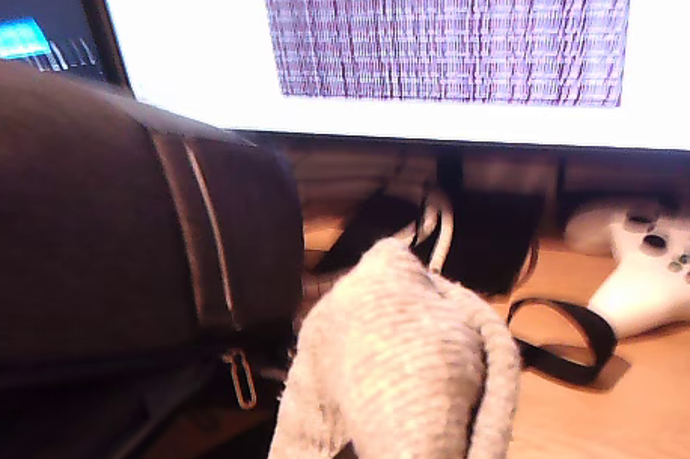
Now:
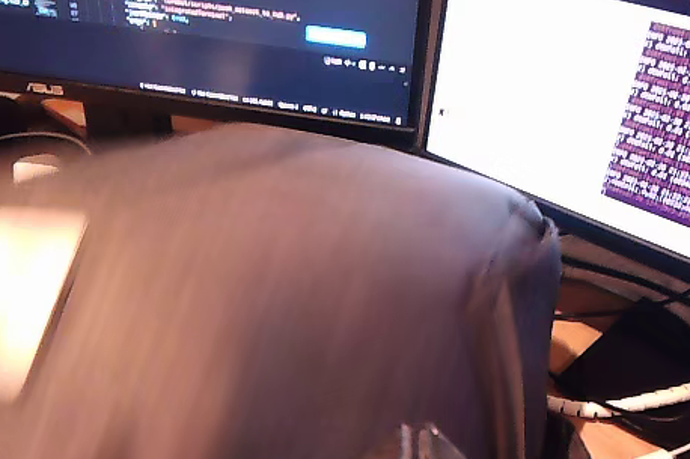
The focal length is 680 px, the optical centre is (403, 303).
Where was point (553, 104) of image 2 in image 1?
[220, 50]
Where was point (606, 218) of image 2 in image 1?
[297, 129]
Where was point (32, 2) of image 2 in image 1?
out of view
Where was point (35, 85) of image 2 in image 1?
out of view
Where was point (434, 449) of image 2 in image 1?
on the gripper
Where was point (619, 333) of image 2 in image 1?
[356, 222]
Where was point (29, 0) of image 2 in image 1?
out of view
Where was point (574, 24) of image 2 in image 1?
out of view
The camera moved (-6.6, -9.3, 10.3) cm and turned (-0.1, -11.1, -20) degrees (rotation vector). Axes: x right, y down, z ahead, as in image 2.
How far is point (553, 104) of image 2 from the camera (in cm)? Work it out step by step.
Same point in image 1: (220, 50)
Lens distortion: small
With the camera's turn undone = (220, 50) rotated by (0.1, 11.1, 20) degrees = (448, 30)
Shift in x = 448 - 553 = -105 px
Pixels from centre = 448 - 403 = 45 px
Depth = (focal length * move right - pixels from centre * move ahead) / shift = (680 * (-6.6) - 45 * 10.3) / (-105) = (-4488 - 463.5) / (-105) = -4951.5 / (-105) = 47.2 cm
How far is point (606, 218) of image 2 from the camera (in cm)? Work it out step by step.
Same point in image 1: (297, 129)
Lens distortion: small
With the camera's turn undone = (297, 129) rotated by (0.1, 11.1, 20) degrees = (493, 125)
Shift in x = 493 - 606 = -113 px
Pixels from centre = 493 - 403 = 90 px
Depth = (focal length * move right - pixels from centre * move ahead) / shift = (680 * (-6.6) - 90 * 10.3) / (-113) = (-4488 - 927) / (-113) = -5415 / (-113) = 47.9 cm
